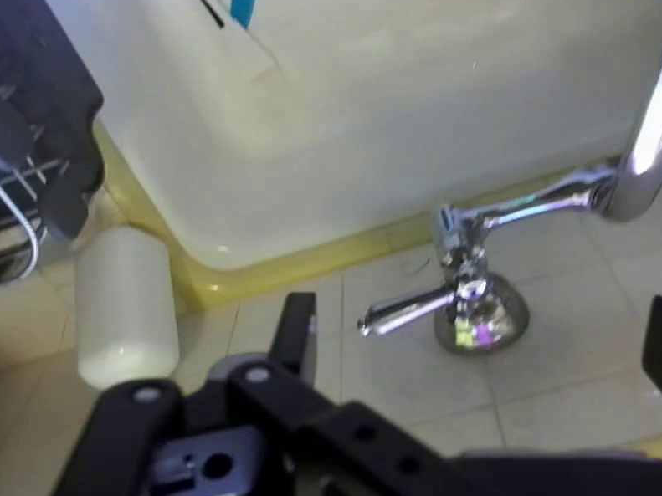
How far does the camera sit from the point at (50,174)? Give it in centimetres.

44.3 cm

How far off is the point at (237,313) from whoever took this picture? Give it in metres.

0.591 m

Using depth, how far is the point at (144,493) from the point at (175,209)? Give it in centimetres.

50.8 cm

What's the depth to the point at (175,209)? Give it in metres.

0.575 m

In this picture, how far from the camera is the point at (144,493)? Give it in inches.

3.4 in

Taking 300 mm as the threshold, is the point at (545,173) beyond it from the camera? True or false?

true

